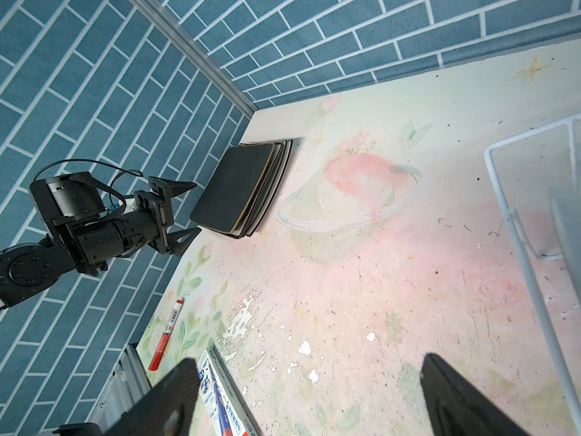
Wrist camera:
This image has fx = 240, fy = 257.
Which of these is closer to the viewer: pixel column 409, row 389 or pixel column 242, row 131? Answer: Pixel column 409, row 389.
Which is at a greater distance from the camera, pixel column 354, row 401 or pixel column 193, row 21? Answer: Pixel column 193, row 21.
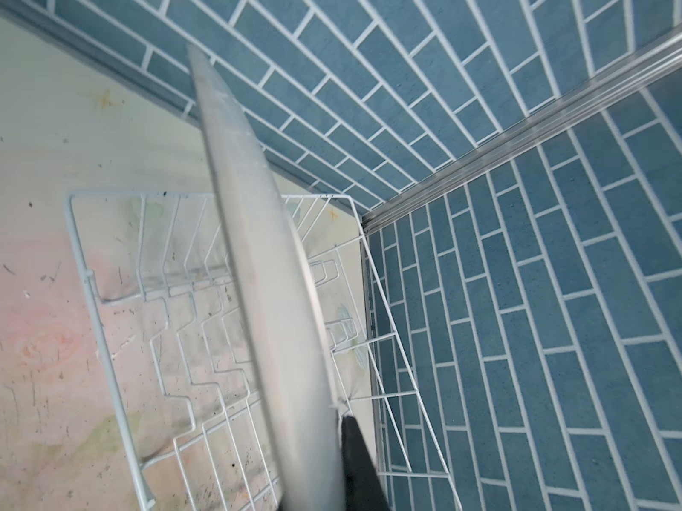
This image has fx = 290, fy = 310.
Which of these is closer to the viewer: pixel column 388, row 69 or pixel column 126, row 309? Answer: Pixel column 126, row 309.
Which is at a greater distance from the camera, pixel column 442, row 154 or pixel column 471, row 397? Answer: Pixel column 442, row 154.
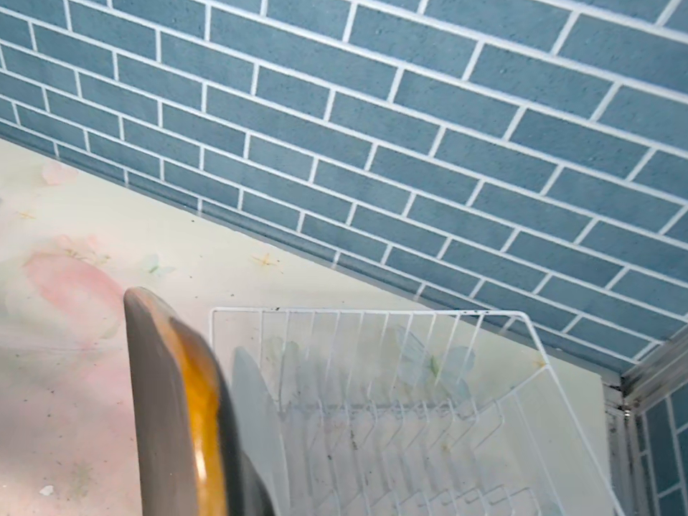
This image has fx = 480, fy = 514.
Which of these is closer to the viewer: pixel column 333, row 474 or pixel column 119, row 125? Answer: Pixel column 333, row 474.
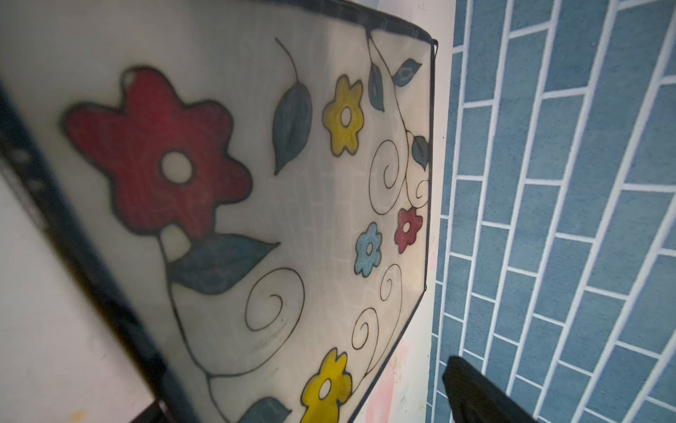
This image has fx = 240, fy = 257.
Which of these is closer to the viewer: pixel column 215, row 195 or pixel column 469, row 286? Answer: Pixel column 215, row 195.
